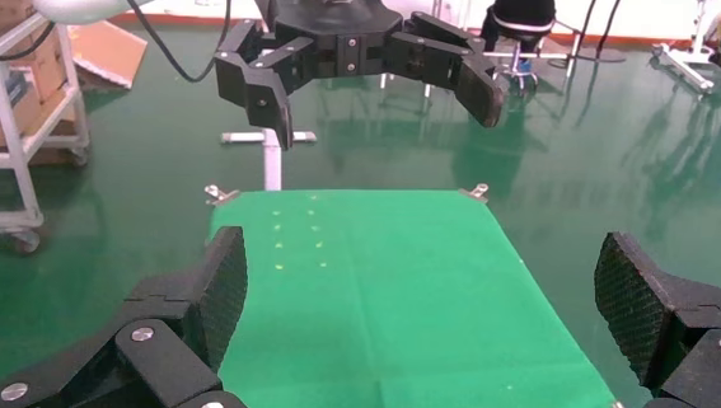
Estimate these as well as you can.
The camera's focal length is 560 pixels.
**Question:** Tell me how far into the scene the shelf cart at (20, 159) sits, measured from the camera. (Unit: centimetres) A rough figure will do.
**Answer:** Approximately 194 centimetres.

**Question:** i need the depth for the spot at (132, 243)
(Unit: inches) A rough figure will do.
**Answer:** Approximately 85 inches.

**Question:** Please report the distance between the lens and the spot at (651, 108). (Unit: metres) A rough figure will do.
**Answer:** Approximately 3.83 metres.

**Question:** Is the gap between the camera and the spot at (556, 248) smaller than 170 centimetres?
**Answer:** No.

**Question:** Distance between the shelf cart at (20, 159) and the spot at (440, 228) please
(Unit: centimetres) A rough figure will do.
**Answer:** Approximately 154 centimetres.

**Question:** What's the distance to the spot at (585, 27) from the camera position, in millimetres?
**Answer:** Approximately 4666 millimetres.

